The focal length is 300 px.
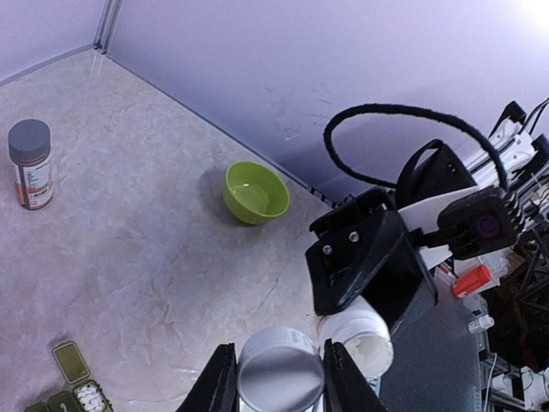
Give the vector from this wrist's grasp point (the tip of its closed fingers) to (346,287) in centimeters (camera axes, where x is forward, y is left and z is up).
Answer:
(4.8, -3.3, 1.1)

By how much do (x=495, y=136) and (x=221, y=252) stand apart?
1.386 feet

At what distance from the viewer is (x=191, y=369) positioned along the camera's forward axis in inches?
11.97

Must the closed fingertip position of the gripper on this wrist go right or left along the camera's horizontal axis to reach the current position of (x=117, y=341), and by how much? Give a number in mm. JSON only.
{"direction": "left", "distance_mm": 175}

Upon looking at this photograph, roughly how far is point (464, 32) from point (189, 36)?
56.5 cm

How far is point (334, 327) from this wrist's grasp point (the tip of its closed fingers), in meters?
0.041

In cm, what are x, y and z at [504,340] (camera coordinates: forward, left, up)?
(205.4, -212.7, -123.9)

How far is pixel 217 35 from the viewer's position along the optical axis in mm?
563

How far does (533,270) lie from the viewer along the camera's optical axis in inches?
103.73

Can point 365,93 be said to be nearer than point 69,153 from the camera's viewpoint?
No

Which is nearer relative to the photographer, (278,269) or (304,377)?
(304,377)

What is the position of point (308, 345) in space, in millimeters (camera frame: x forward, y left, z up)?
(89, -10, -44)

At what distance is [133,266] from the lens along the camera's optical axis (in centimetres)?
34.4

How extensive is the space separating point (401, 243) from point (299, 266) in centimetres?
32.0

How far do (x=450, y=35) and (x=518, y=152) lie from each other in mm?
282

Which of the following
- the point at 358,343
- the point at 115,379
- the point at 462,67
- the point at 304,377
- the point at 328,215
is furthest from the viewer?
the point at 462,67

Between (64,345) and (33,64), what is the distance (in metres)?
0.559

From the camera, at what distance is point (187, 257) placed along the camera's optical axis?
1.295 feet

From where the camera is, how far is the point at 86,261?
0.312 metres

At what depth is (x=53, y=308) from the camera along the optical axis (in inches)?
10.13

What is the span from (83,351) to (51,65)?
55.1cm

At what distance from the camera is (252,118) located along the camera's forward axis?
661 mm

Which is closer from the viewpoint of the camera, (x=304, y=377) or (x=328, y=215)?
(x=304, y=377)

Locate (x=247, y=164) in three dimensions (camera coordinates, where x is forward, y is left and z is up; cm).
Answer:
(50.2, 4.7, 7.0)

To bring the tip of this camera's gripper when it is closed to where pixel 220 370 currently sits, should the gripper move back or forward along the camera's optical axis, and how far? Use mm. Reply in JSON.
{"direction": "back", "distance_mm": 19}

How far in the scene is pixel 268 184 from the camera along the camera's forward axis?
1.705 feet

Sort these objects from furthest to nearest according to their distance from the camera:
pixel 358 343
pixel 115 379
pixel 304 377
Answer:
pixel 115 379 > pixel 358 343 > pixel 304 377
